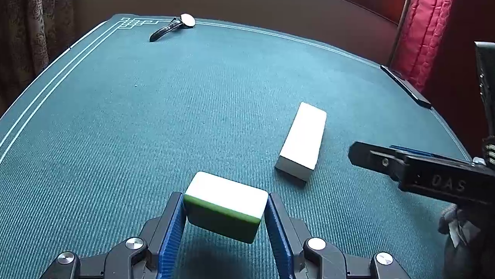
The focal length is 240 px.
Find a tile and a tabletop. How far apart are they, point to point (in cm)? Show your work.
Tile: pixel (224, 210), depth ~ 10.4 cm
Tabletop: pixel (107, 144), depth ~ 17.4 cm
Offset across the image ~ 9.8 cm
Depth offset = 17.4 - 10.4 = 7.0 cm
Total distance = sqrt(offset across the image**2 + depth offset**2) = sqrt(9.8**2 + 7.0**2) = 12.0 cm
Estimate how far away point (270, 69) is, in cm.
31.8
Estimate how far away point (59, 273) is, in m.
0.05
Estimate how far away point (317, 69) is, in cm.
35.5
